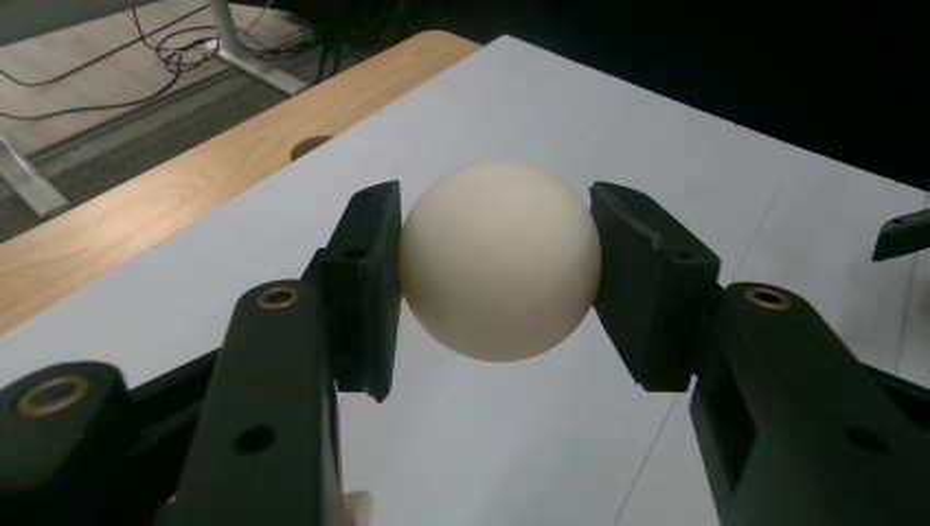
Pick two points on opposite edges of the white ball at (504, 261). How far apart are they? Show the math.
Actual size ≈ 4.3 cm
Endpoints: (400, 261), (599, 261)
Size in the image = 599 - 400 = 199 px
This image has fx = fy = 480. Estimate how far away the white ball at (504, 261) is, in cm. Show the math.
Depth = focal length × actual size / size in the image = 480 × 4.3 / 199 = 10.4 cm
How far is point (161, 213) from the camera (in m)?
0.34
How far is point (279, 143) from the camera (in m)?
0.41
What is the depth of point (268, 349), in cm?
6.5
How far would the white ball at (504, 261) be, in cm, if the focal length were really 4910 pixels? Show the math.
Depth = focal length × actual size / size in the image = 4910 × 4.3 / 199 = 106.1 cm
